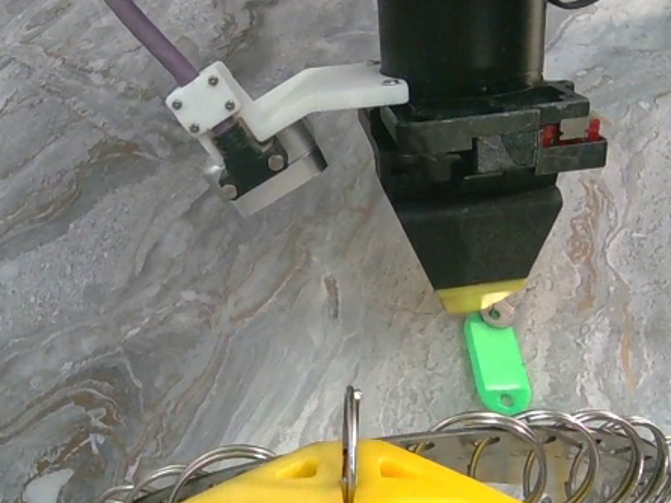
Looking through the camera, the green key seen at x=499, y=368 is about 9.6 inches away.
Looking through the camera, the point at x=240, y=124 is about 7.6 inches away.
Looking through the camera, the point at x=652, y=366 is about 9.6 inches away.
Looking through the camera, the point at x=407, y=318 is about 10.7 inches away.
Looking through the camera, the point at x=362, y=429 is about 9.6 inches away.
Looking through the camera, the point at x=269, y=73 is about 15.0 inches away.
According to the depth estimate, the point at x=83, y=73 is 16.0 inches from the camera.
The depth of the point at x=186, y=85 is 7.3 inches.
